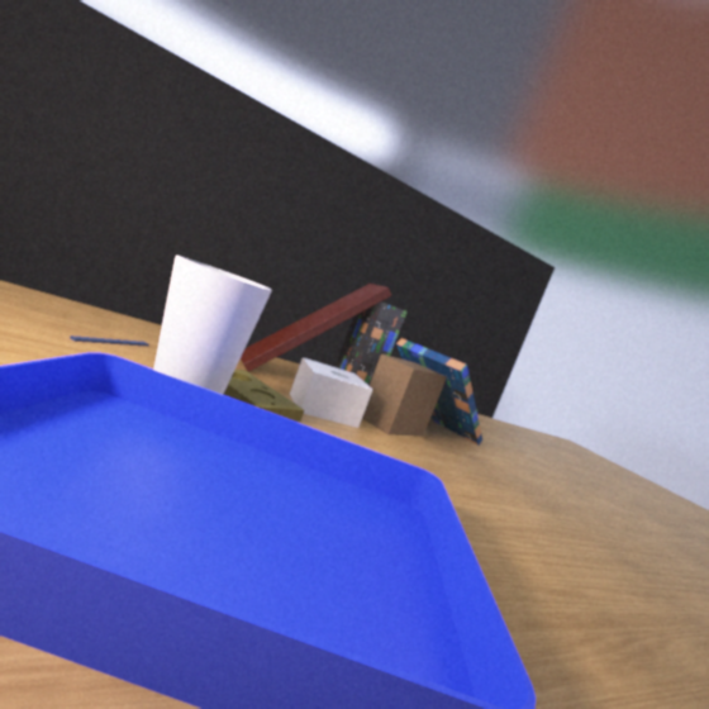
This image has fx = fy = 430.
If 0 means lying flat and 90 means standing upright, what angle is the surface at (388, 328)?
90°

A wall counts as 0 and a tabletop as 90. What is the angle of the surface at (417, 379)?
1°

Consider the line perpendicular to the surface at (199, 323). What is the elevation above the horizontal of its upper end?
6°

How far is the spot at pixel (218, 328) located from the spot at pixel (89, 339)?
7.4 inches

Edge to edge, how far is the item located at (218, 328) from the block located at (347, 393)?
3.7 inches

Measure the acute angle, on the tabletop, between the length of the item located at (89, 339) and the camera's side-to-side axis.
66°

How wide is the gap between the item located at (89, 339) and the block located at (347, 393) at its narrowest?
6.7 inches

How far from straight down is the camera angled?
84°

